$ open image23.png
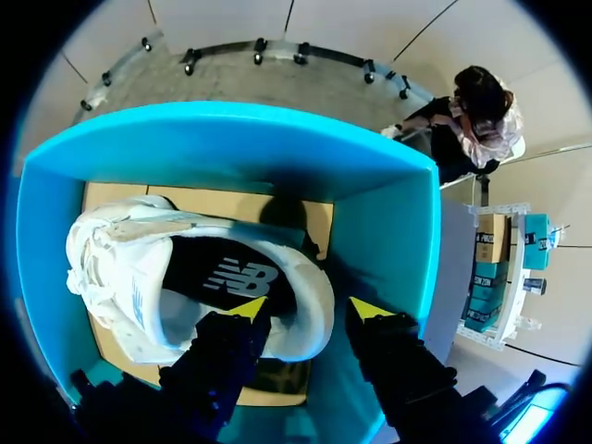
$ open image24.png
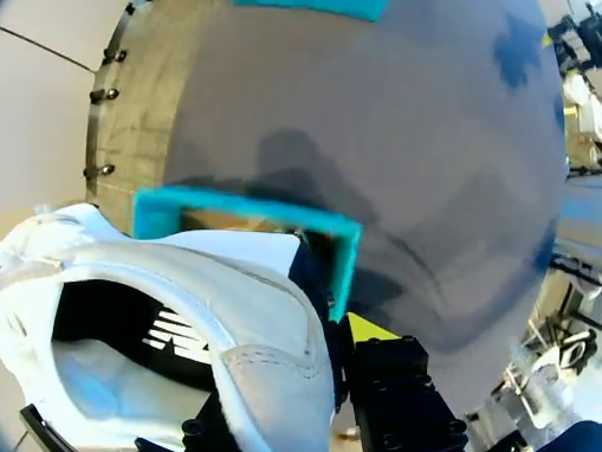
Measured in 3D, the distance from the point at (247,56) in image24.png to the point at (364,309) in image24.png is 534 millimeters.
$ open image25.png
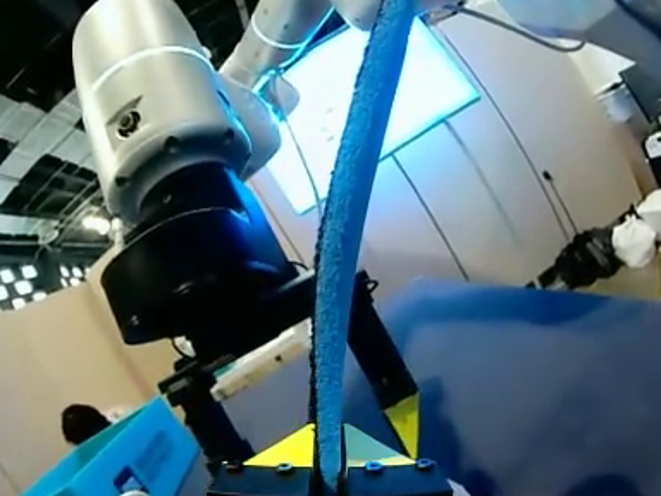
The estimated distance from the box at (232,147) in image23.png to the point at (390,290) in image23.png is 110 millimeters.
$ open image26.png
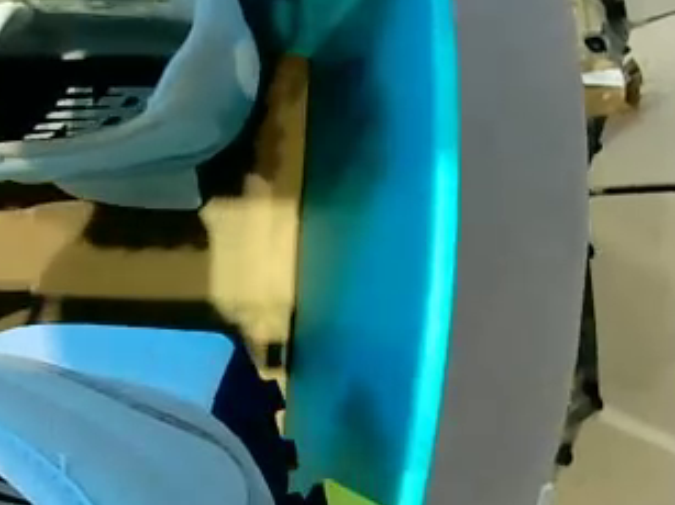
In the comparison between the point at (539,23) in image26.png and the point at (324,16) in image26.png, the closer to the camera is the point at (324,16) in image26.png.
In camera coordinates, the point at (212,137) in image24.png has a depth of 407 millimeters.
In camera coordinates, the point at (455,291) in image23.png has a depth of 270 millimeters.
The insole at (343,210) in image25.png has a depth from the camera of 73 millimeters.
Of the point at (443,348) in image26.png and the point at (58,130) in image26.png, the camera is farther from the point at (58,130) in image26.png.
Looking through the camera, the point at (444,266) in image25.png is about 2149 millimeters away.
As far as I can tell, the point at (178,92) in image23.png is 820 millimeters from the camera.
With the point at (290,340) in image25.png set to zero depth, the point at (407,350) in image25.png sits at -1205 millimeters.
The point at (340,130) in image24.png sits 404 millimeters from the camera.
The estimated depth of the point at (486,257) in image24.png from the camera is 439 millimeters.
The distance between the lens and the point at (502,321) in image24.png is 469 millimeters.
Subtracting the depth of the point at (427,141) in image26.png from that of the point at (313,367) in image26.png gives 85 millimeters.
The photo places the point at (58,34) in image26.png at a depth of 153 millimeters.
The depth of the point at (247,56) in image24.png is 381 millimeters.
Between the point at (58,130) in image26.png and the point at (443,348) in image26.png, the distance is 180 millimeters.
